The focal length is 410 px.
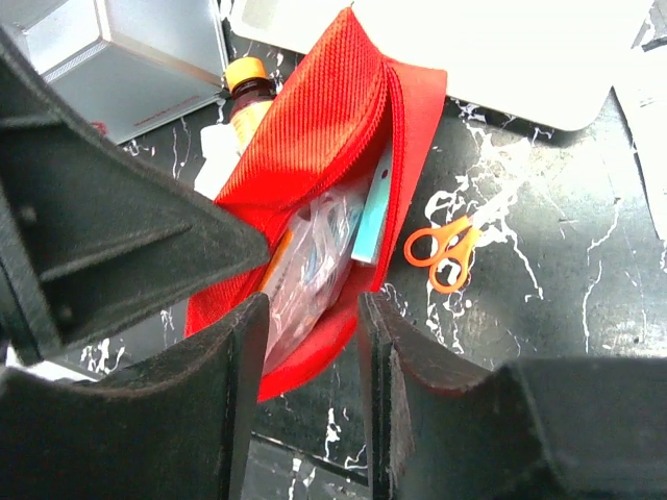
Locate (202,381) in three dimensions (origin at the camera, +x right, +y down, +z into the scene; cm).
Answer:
(-2.4, 2.3, 7.3)

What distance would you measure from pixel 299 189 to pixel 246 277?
43mm

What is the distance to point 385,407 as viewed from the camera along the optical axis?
7.9 centimetres

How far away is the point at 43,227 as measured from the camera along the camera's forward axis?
4.48 inches

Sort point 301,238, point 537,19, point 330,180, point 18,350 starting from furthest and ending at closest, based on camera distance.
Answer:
point 537,19 → point 301,238 → point 330,180 → point 18,350

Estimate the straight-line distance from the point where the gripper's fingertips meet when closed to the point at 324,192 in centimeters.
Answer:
4.2

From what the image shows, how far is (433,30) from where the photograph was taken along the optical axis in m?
0.255

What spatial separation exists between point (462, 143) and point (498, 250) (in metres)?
0.071

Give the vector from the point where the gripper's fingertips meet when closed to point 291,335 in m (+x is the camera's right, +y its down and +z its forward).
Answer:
(-0.011, 0.021, 0.037)

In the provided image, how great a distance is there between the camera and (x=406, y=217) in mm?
276

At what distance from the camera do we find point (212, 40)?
1.008 feet

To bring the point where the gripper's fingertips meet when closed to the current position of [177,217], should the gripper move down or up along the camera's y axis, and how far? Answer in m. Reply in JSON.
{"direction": "up", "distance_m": 0.029}

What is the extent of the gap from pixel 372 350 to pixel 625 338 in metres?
0.207

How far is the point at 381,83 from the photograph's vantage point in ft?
0.446

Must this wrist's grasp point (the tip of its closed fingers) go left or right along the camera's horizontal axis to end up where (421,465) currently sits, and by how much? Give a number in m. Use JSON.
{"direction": "right", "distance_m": 0.021}

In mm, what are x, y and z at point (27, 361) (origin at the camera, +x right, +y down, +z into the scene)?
(-81, 29, 107)

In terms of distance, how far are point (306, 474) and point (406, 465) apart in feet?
0.998

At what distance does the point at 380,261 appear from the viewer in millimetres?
166

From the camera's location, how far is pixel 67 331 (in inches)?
4.55

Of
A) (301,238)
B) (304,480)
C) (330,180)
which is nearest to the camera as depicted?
(330,180)

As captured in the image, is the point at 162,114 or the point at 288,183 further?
the point at 162,114

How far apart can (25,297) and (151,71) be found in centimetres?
21.0

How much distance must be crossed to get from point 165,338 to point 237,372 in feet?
1.047

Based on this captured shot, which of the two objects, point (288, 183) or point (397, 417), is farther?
point (288, 183)

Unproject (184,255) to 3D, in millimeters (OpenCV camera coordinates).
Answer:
(-52, 1, 142)

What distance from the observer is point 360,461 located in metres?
0.308

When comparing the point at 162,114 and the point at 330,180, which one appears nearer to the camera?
the point at 330,180
